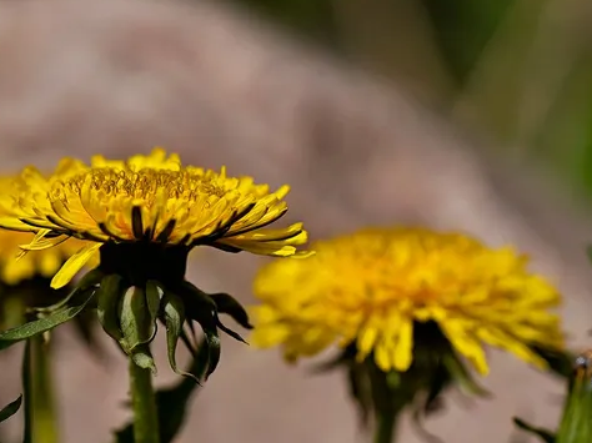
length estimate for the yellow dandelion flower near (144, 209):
3.3 cm
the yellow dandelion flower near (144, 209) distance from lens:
20.9 cm
